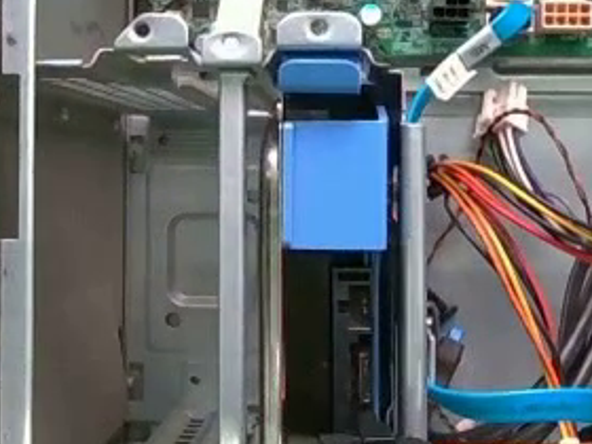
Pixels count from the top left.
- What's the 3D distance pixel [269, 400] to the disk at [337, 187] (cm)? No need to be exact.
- It's about 5 centimetres.
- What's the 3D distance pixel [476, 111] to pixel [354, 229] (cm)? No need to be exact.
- It's about 16 centimetres.
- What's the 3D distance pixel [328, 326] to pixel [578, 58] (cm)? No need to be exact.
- It's about 18 centimetres.
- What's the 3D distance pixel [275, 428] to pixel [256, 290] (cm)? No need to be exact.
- It's about 3 centimetres.
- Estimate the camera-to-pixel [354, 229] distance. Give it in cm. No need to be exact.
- I'd estimate 17 centimetres.
